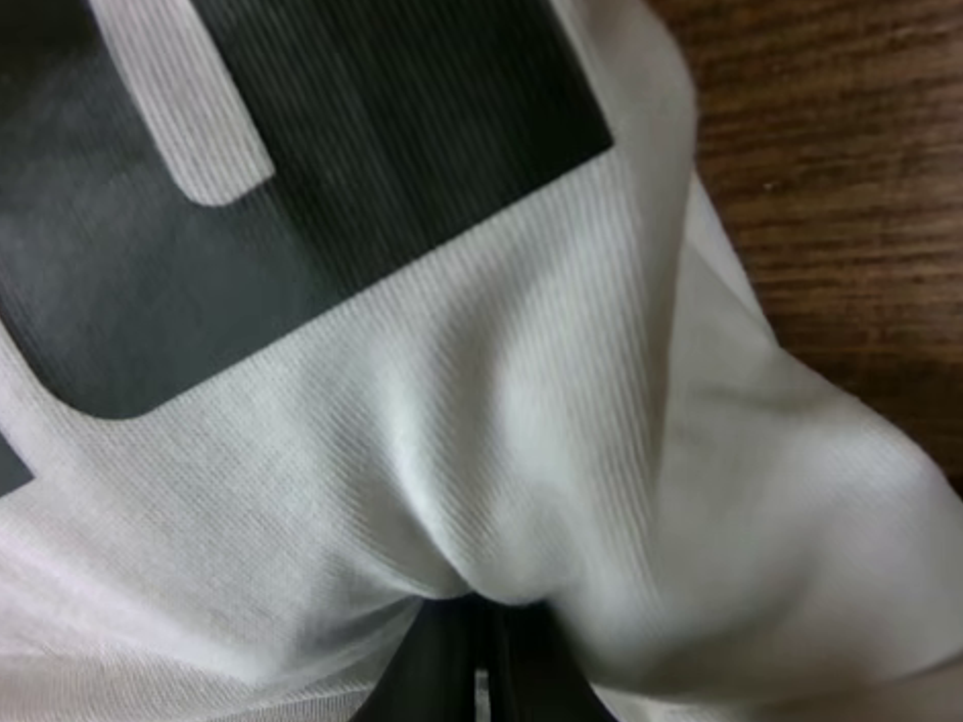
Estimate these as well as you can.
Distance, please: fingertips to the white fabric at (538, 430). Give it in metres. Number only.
0.036
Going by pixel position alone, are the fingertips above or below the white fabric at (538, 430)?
below
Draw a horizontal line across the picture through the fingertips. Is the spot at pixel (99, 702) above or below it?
below
